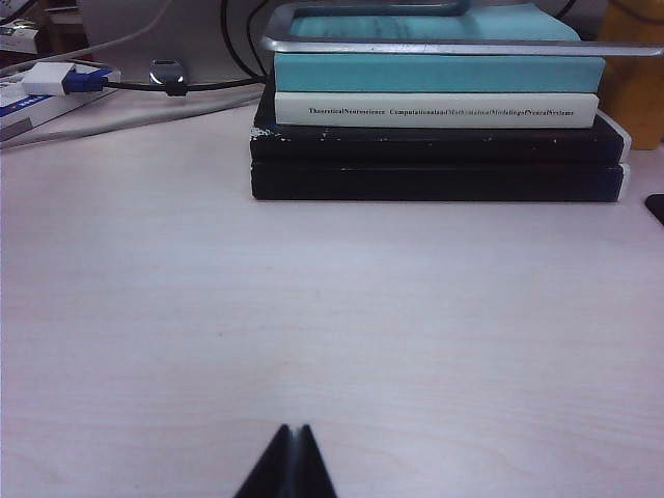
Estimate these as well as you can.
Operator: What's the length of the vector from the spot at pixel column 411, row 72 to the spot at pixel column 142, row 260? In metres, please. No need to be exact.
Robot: 0.24 metres
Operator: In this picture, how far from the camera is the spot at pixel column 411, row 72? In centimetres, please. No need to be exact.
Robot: 37 centimetres
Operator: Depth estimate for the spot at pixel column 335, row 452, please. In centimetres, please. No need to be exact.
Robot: 21 centimetres
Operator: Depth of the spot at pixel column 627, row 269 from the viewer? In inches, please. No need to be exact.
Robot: 12 inches
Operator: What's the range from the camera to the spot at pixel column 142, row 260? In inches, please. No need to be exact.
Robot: 13 inches
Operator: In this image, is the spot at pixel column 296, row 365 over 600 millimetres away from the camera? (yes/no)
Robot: no
